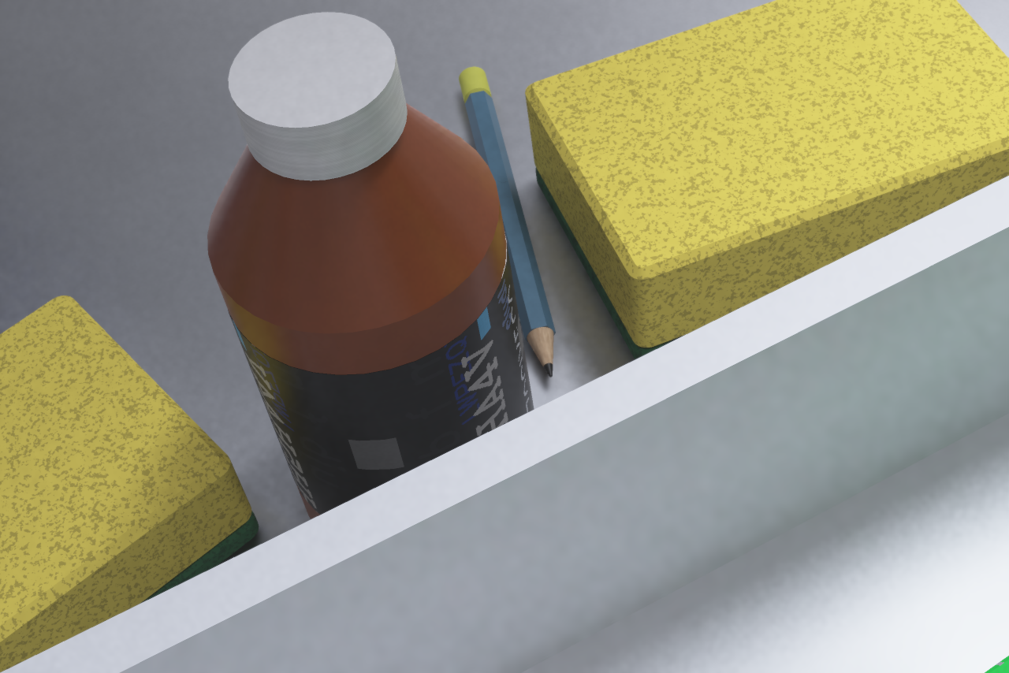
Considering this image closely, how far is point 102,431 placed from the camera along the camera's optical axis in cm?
35.7

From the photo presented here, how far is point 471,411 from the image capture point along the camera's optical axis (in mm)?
322

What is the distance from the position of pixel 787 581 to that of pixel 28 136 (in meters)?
0.263

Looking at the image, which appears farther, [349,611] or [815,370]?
[815,370]

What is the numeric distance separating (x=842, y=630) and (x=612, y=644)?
0.049 m

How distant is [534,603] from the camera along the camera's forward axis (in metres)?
0.320

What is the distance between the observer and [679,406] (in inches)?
11.58

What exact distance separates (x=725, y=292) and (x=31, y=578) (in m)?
0.171

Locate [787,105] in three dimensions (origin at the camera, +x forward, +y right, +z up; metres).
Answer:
(0.389, 0.070, 0.057)

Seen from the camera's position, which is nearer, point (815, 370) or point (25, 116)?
point (815, 370)

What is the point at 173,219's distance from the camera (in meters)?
0.439

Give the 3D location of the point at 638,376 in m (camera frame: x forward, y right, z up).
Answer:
(0.294, 0.025, -0.007)

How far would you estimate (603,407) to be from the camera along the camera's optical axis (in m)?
0.290

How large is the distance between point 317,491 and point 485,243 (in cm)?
7.8

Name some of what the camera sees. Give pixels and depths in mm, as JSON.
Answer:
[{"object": "pencil", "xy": [512, 217], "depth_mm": 415}]

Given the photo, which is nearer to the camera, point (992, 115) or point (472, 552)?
point (472, 552)

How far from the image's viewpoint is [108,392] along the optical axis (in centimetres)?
36.4

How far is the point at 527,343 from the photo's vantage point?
0.397m
